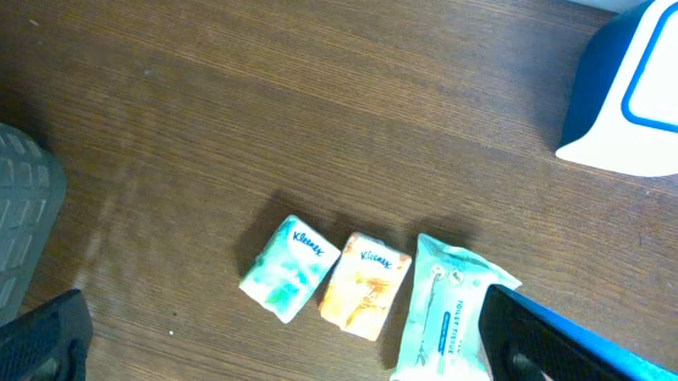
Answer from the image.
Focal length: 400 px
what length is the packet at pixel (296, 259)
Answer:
7.5 cm
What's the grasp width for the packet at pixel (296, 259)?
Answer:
5.3 cm
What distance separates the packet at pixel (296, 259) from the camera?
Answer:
32.9 cm
